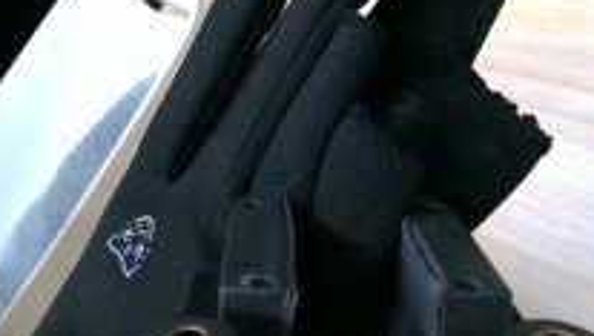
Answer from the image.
The camera is separated from the spot at <30, 193> by 48.5 cm.
The distance between the lens and the spot at <454, 116> is 9.9 cm.
The actual distance between the spot at <210, 93> and the spot at <248, 124> is close to 1.3 cm.
Of the spot at <319, 202> and the spot at <10, 127>, the one with the larger depth is the spot at <10, 127>.
Of the two, the spot at <210, 93> and the spot at <506, 239>, the one nearest the camera is the spot at <210, 93>.
